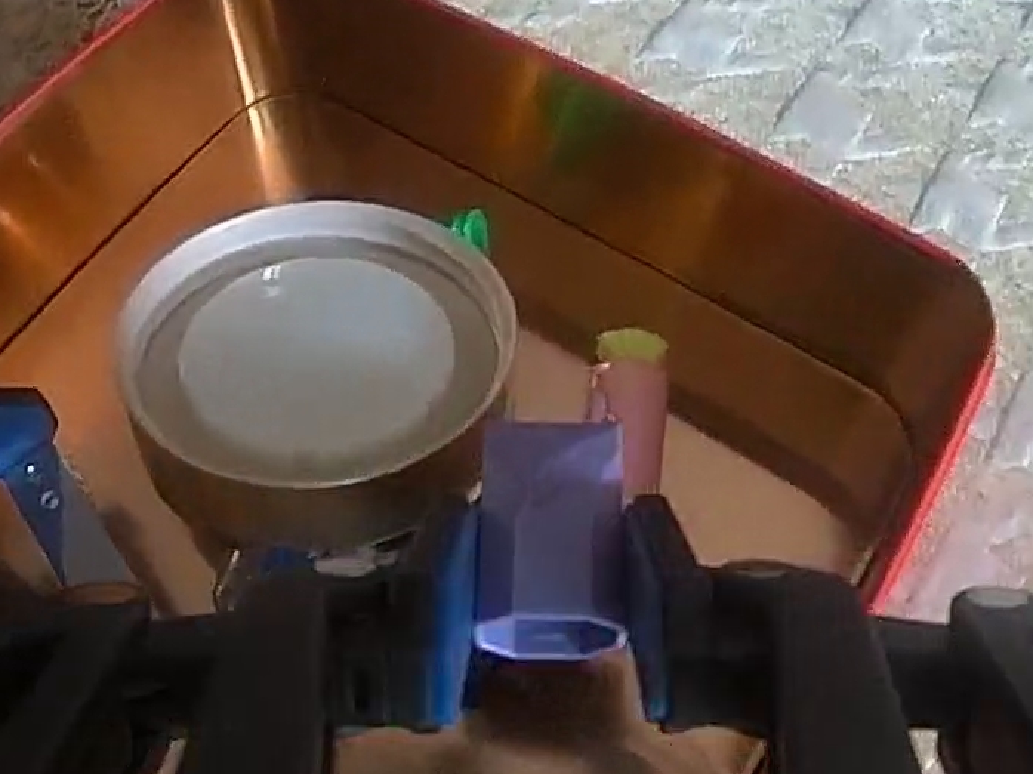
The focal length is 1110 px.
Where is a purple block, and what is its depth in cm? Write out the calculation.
Pixel: (548, 499)
Opposite edges: (550, 423), (550, 660)
Apparent span = 660 − 423 = 237 px
True span ≈ 3.2 cm
Depth = focal length × true span / apparent span = 1110 × 3.2 / 237 = 15.0 cm
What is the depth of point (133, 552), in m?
0.21
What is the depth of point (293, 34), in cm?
24.8
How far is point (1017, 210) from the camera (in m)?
0.27
